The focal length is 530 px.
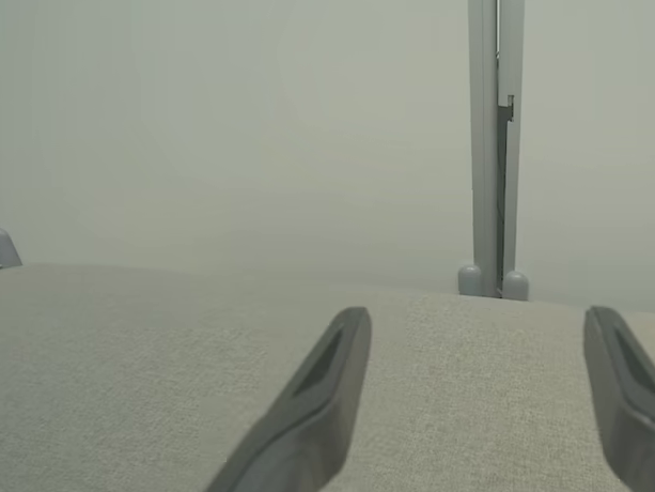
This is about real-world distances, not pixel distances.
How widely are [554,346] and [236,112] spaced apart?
64.7 cm

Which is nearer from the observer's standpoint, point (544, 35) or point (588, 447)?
point (588, 447)

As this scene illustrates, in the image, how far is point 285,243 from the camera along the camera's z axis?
0.950 m

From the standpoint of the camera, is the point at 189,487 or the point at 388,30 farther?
the point at 388,30

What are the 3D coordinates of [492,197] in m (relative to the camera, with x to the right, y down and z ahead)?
(0.239, -0.074, 0.753)

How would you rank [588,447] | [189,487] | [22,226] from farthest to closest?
[22,226] > [189,487] > [588,447]

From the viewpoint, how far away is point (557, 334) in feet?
1.326

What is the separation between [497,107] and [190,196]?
55.0 centimetres

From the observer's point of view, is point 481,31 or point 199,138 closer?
point 481,31

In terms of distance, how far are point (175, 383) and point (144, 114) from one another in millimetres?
652

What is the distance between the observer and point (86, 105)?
3.296ft

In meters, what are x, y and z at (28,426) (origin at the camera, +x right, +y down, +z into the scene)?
(-0.194, 0.120, 0.399)

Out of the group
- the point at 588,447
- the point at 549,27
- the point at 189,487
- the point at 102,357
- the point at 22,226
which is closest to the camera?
the point at 588,447

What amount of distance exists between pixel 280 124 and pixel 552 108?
1.346ft

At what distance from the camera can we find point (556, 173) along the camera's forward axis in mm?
681

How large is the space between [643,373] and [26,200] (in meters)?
1.259

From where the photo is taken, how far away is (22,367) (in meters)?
0.472

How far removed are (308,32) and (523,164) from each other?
0.349 metres

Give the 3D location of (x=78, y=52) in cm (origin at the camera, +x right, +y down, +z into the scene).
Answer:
(-38.1, -30.3, 96.4)

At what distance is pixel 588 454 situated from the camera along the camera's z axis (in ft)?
0.917

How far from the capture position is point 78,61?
97.2 cm

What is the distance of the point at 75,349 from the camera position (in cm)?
48.8

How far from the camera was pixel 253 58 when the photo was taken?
0.830 metres
